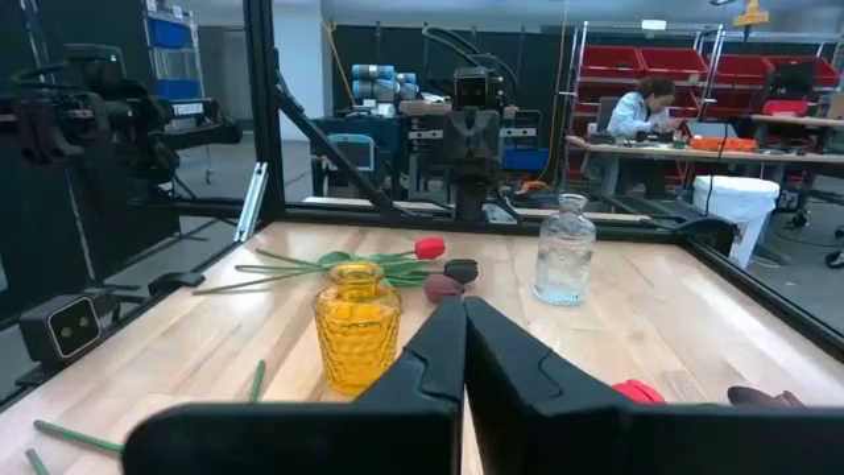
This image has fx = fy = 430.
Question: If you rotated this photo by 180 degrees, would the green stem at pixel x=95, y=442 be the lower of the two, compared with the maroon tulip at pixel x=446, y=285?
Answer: No

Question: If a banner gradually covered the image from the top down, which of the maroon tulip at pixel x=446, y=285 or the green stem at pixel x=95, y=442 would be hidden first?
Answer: The maroon tulip

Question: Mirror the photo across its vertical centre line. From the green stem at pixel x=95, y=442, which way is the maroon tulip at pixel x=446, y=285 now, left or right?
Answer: Left

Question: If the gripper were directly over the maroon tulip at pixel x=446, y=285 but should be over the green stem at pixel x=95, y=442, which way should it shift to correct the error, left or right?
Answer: Left

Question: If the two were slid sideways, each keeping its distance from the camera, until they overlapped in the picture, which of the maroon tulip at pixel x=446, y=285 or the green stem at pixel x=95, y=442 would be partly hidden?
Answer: The maroon tulip

